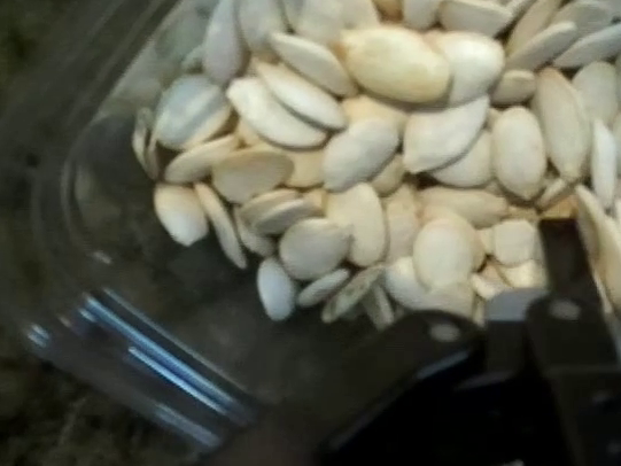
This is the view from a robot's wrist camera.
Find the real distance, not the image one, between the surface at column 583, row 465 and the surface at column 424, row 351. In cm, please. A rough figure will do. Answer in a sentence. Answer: It's about 3 centimeters.
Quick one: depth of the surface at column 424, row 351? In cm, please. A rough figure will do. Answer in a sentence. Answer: The depth is 11 centimeters.
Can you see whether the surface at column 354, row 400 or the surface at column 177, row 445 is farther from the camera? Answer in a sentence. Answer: The surface at column 177, row 445 is deeper.
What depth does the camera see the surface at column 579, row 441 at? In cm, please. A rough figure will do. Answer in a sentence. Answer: Its depth is about 9 centimeters.
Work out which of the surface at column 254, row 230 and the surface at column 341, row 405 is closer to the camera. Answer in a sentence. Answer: It's the surface at column 341, row 405.
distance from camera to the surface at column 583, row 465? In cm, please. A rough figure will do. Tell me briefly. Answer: Around 8 centimeters.
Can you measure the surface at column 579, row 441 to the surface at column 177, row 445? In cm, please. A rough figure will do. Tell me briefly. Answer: About 17 centimeters, straight-line.
